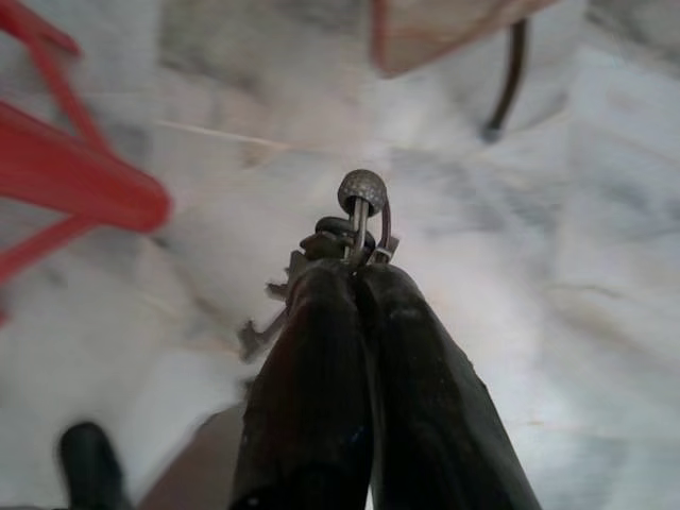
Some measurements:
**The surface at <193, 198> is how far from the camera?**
about 62.1 cm

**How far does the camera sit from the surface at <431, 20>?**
about 31.4 cm

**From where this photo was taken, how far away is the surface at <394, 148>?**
about 63.7 cm

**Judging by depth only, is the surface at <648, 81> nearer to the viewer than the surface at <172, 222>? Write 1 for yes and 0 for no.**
0

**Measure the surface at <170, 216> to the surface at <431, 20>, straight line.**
about 45.1 cm

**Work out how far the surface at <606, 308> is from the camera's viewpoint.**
about 62.7 cm

